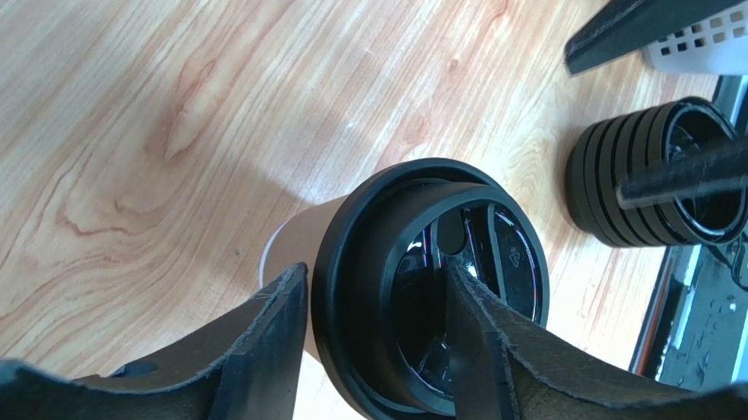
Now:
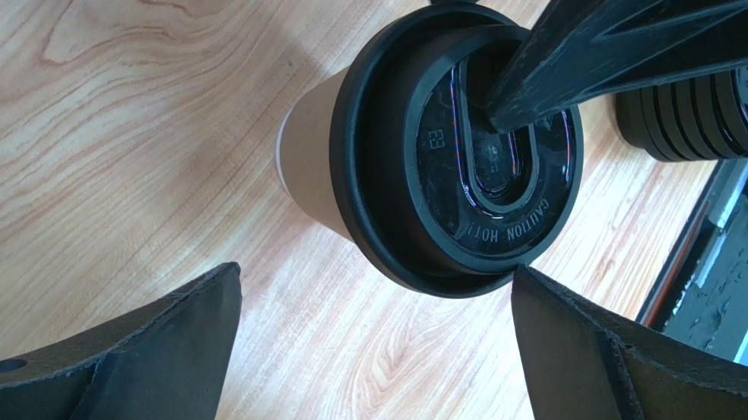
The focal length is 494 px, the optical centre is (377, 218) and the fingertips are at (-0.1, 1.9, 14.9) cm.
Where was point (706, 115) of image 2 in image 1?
[650, 215]
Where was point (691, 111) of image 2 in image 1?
[635, 210]
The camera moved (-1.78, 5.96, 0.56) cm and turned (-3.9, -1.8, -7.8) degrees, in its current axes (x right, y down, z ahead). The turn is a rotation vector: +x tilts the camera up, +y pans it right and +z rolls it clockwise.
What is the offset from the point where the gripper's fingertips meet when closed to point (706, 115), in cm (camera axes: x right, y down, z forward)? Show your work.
Match in image 1: (650, 215)
Lens distortion: small
Corrected for the turn = (650, 215) rotated by (3.9, 1.8, 7.8) degrees = (671, 220)
Disparity in y = 220 - 115 = 105 px
Pixels from centre = 220 - 218 = 2 px
Depth = (focal length * move down - pixels from centre * move ahead) / disparity = (494 * 5.96 - 2 * 0.56) / 105 = (2944.24 - 1.12) / 105 = 2943.12 / 105 = 28.0 cm
Right of the camera: about 18.9 cm
Down from the camera: about -5.9 cm
Offset = (right, down, depth) - fingertips = (18.9, -5.9, 28.0) - (-0.1, 1.9, 14.9) = (19.0, -7.8, 13.1) cm
Between the fingers? no
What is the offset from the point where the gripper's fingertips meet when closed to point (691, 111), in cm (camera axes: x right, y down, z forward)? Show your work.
Match in image 1: (635, 210)
Lens distortion: small
Corrected for the turn = (635, 210) rotated by (3.9, 1.8, 7.8) degrees = (656, 213)
Disparity in y = 213 - 111 = 102 px
Pixels from centre = 213 - 218 = -5 px
Depth = (focal length * move down - pixels from centre * move ahead) / disparity = (494 * 5.96 - (-5) * 0.56) / 102 = (2944.24 - (-2.8)) / 102 = 2947.04 / 102 = 28.9 cm
Right of the camera: about 18.6 cm
Down from the camera: about -6.3 cm
Offset = (right, down, depth) - fingertips = (18.6, -6.3, 28.9) - (-0.1, 1.9, 14.9) = (18.7, -8.2, 14.0) cm
Between the fingers? no
